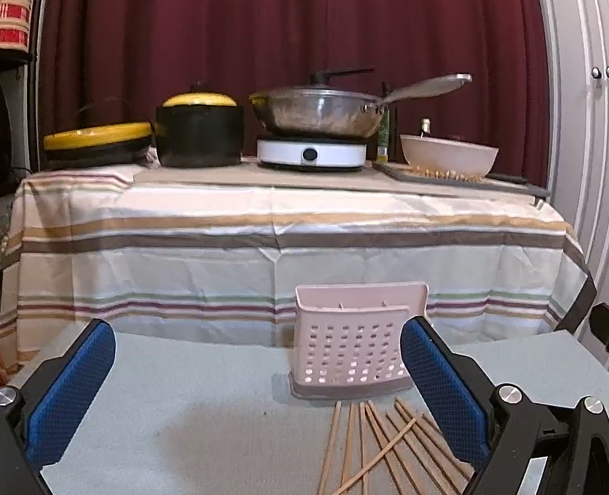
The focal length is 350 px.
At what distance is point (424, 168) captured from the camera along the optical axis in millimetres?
702

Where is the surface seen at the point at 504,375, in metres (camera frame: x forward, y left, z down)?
(0.484, -0.339, 0.215)

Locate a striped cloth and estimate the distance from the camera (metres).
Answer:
[286, 244], 0.604 metres

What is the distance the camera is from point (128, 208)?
23.08 inches

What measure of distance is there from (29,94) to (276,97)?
79.6 cm

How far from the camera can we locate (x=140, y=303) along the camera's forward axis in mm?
645

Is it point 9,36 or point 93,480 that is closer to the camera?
point 93,480

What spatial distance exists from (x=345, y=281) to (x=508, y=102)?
839 mm

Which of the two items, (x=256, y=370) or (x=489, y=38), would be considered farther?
(x=489, y=38)

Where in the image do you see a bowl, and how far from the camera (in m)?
(449, 154), 0.643 m

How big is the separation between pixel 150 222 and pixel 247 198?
18.6 centimetres

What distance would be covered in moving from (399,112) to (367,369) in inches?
34.19

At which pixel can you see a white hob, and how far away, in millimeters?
(312, 151), 671 millimeters

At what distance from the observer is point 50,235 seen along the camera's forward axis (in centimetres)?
62.7

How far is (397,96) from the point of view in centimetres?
60.7

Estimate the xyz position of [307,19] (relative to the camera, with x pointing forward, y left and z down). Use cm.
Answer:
(95.2, -3.2, -73.1)

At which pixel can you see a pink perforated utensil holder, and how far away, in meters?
(351,348), 0.428 meters

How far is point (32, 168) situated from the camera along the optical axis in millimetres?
817

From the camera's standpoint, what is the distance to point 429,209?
0.619 metres

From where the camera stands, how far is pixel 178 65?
3.156ft

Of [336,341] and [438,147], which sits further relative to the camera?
[438,147]

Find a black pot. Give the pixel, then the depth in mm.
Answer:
[200, 132], 711 mm
